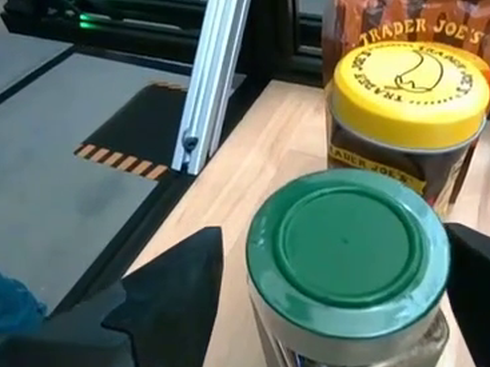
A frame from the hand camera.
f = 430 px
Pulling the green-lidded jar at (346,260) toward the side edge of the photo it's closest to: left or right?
Right.

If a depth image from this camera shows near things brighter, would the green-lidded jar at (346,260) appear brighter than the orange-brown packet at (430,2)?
Yes.

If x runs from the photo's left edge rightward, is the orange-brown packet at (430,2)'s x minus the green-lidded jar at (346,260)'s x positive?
Yes.

